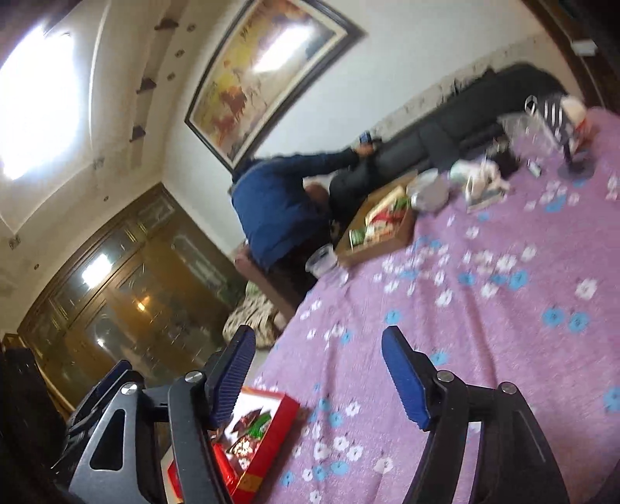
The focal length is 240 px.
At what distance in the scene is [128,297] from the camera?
232.8cm

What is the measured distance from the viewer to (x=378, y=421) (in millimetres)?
204

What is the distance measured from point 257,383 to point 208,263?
313.2 centimetres

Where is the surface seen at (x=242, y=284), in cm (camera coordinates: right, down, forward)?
(-109.9, 25.8, 343.4)

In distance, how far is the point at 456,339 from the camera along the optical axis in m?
0.213

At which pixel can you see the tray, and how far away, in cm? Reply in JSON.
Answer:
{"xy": [271, 449], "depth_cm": 23.0}

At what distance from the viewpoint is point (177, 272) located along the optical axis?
2.852 m

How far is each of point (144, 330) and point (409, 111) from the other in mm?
3494

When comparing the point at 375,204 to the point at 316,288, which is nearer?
the point at 316,288

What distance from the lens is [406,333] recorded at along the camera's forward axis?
0.904ft

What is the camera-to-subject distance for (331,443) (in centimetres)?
21.2

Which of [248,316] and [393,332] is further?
[248,316]

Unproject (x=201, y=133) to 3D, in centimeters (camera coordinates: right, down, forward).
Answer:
(-127.2, -147.5, 210.9)

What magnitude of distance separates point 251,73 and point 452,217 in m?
2.029

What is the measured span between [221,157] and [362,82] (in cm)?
168.0

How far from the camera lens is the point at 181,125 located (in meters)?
2.136

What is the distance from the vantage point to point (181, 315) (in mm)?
2738

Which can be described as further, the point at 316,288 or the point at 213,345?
the point at 213,345
